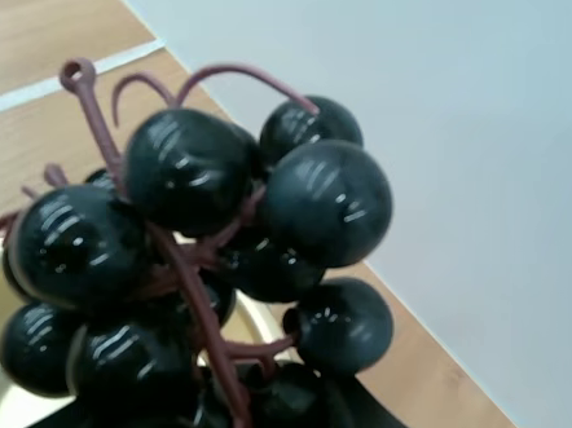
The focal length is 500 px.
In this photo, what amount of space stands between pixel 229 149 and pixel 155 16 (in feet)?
1.16

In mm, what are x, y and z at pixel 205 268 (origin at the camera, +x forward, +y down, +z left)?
(99, 11, 16)

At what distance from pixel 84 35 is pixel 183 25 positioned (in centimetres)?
7.6

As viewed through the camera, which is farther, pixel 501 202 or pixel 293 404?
pixel 501 202

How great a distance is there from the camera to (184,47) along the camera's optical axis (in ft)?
1.29

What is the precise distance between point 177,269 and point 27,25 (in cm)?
36.0

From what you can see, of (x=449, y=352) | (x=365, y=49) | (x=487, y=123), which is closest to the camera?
(x=487, y=123)

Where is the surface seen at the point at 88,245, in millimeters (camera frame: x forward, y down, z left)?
(83, 5, 33)

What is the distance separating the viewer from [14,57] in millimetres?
357

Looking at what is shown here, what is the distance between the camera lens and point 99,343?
8.5 cm

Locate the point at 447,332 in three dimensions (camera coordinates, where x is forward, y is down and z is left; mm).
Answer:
(333, 81, -109)

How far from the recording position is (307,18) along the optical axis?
0.29 meters

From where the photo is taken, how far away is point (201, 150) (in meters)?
0.09

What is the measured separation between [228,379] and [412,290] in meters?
0.26

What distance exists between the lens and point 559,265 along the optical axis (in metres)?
0.25

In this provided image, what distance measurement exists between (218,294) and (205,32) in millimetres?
303

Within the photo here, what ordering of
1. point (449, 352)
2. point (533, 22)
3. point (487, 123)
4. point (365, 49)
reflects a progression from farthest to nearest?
point (449, 352), point (365, 49), point (487, 123), point (533, 22)

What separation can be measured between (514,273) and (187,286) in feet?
0.75

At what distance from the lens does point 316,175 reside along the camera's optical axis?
0.08 meters

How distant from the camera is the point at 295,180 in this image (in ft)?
0.28

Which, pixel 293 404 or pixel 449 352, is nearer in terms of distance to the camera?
pixel 293 404

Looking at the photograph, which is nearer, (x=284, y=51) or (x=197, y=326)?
(x=197, y=326)

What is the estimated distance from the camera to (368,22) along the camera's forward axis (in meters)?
0.27
